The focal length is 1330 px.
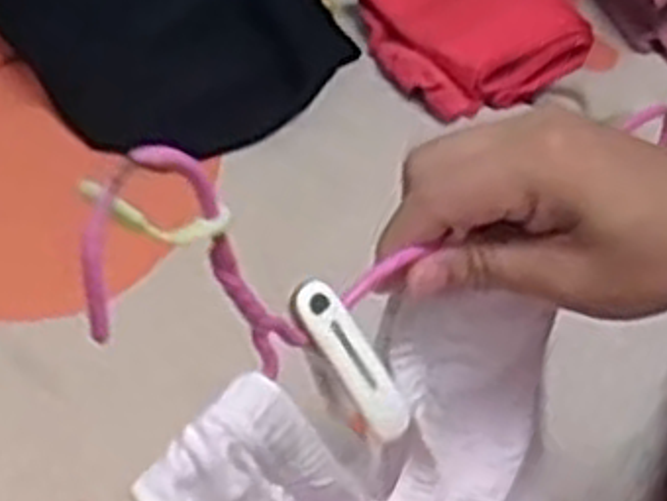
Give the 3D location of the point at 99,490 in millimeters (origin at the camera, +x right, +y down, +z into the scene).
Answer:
(-128, 131, 721)

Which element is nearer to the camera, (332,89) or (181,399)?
(181,399)

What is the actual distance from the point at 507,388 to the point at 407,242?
10.7 cm

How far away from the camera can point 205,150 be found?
0.858 m

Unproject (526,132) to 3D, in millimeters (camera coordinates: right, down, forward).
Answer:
(64, -39, 441)

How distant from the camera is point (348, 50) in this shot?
86.6cm

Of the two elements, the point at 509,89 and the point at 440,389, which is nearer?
the point at 440,389

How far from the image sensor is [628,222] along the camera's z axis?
0.437 meters

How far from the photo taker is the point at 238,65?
0.859 meters

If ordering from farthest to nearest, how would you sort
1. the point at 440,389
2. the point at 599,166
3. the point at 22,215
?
the point at 22,215 > the point at 440,389 > the point at 599,166

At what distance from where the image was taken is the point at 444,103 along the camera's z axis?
2.757 feet

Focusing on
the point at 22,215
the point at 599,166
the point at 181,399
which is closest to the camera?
the point at 599,166

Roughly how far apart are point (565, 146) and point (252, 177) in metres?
0.386

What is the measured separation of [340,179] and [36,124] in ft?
0.667

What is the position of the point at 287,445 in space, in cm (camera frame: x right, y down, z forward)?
(-1.5, 6.4, 43.7)

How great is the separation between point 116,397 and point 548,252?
1.174 feet

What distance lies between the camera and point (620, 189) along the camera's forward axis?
1.446 ft

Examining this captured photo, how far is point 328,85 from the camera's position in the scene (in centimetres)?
86.4

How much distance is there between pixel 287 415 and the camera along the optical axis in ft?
1.411

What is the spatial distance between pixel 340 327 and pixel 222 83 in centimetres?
45.5

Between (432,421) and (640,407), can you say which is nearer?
(432,421)

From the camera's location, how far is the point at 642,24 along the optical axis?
0.872 m

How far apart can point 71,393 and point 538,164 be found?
0.383m
